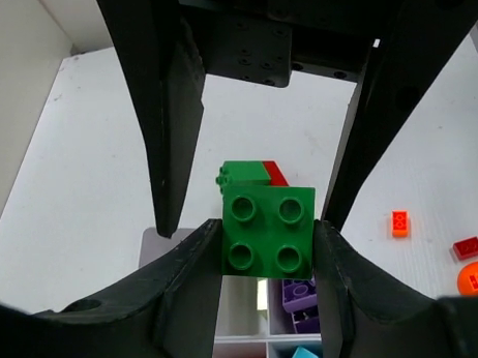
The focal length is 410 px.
Q1. Which way in the image, up or down, should the robot move the dark green two-by-two brick at (x=267, y=231) to put it at the white containers at (x=249, y=312)?
A1. down

Q2. In this gripper camera view, is the dark green two-by-two brick at (x=267, y=231) too wide to fit between fingers that open to 0.04 meters?
A2. no

Q3. Relative to the camera, is the white containers at (x=249, y=312) closer or farther than the dark green two-by-two brick at (x=267, y=231)?
A3. farther

